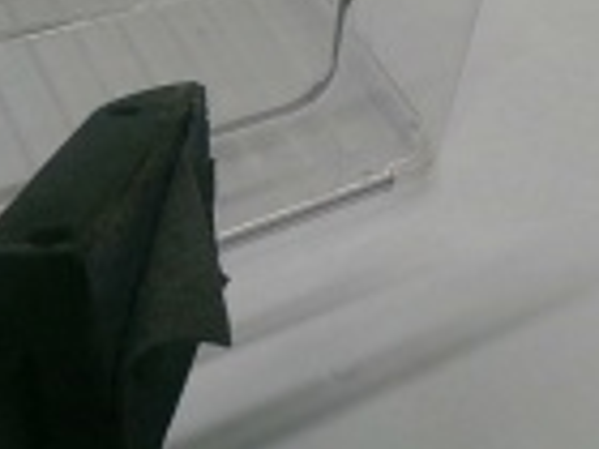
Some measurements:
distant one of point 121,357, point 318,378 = point 318,378
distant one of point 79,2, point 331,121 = point 331,121
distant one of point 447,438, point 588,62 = point 588,62
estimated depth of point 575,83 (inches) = 9.1
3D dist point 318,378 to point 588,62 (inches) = 4.6
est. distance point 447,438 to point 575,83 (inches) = 4.1
